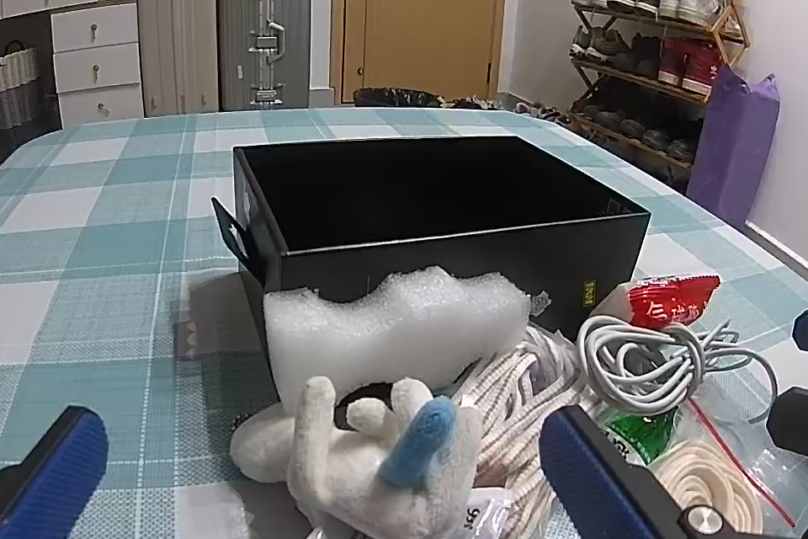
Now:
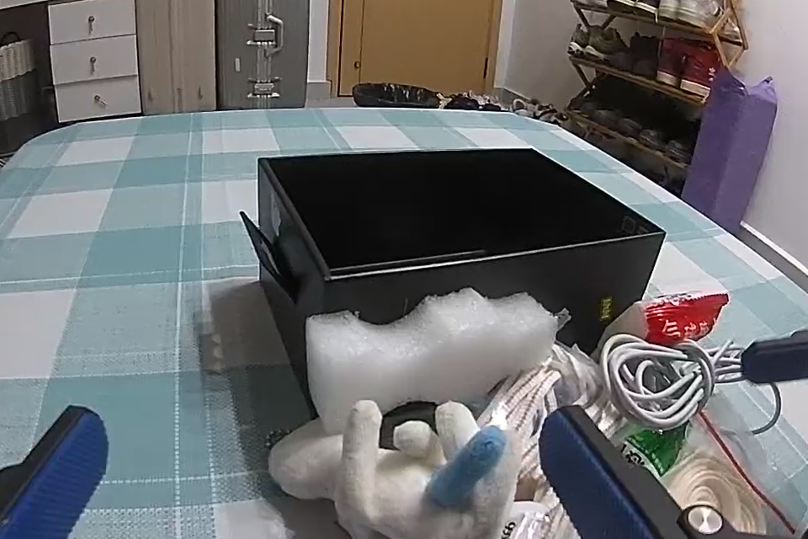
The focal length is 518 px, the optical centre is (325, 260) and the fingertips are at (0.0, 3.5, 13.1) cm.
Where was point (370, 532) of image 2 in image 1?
[324, 515]
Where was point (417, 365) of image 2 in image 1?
[378, 343]
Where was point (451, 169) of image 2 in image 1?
[430, 155]
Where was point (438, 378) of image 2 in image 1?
[402, 358]
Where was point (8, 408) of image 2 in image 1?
out of view
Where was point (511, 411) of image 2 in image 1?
[482, 395]
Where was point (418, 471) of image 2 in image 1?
[373, 451]
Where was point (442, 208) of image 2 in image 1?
[422, 195]
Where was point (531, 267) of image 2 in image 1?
[504, 246]
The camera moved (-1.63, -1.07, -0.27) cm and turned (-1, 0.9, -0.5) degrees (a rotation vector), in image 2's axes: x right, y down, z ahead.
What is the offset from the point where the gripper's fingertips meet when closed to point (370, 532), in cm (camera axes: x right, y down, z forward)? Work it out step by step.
In image 1: (324, 515)
Lens distortion: too large to triangulate
Depth by eye ~ 13.7 cm
Right of the camera ~ 1.3 cm
Down from the camera ~ 8.0 cm
Offset = (right, down, depth) - fingertips = (1.3, 8.0, 13.7) - (0.0, 3.5, 13.1) = (1.3, 4.5, 0.6) cm
Between the fingers? no
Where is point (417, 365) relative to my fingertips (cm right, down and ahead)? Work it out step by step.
In image 1: (378, 343)
Lens distortion: small
Corrected for the turn = (378, 343) rotated by (1, -0.9, 0.5) degrees = (369, 334)
Parallax in x = 369 - 417 = -48 px
Pixels from centre = 369 - 325 = 44 px
Depth = (focal length * move right - pixels from centre * move ahead) / parallax = (518 * (-1.63) - 44 * (-0.27)) / (-48) = (-844.34 - (-11.88)) / (-48) = -832.46 / (-48) = 17.3 cm
Right of the camera ~ 3.2 cm
Down from the camera ~ 3.6 cm
Offset = (right, down, depth) - fingertips = (3.2, 3.6, 17.3) - (0.0, 3.5, 13.1) = (3.2, 0.1, 4.2) cm
Between the fingers? no
